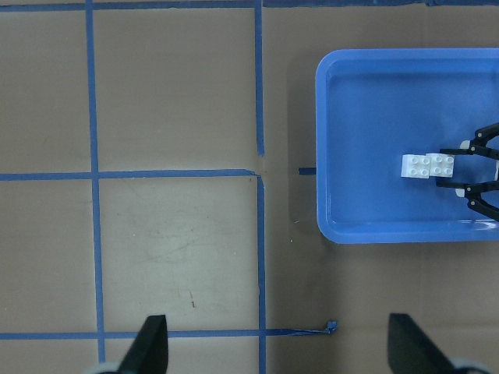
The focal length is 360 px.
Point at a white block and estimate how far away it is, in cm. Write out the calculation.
Position in the image: (415, 164)
Edge pixels: (402, 165), (428, 167)
Span in pixels = √((428 − 402)² + (167 − 165)²) = 26 px
Physical span ≈ 3.6 cm
Distance from the camera = focal length × physical span ÷ span in pixels = 360 × 3.6 ÷ 26 = 49.8 cm
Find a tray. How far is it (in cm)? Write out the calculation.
Position in the image: (388, 103)
Edge pixels: (407, 49), (407, 241)
Span in pixels = 241 − 49 = 192 px
Physical span ≈ 26.1 cm
Distance from the camera = focal length × physical span ÷ span in pixels = 360 × 26.1 ÷ 192 = 48.9 cm
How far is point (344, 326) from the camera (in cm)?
53.7
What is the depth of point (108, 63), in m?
0.513
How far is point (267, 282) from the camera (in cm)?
53.3
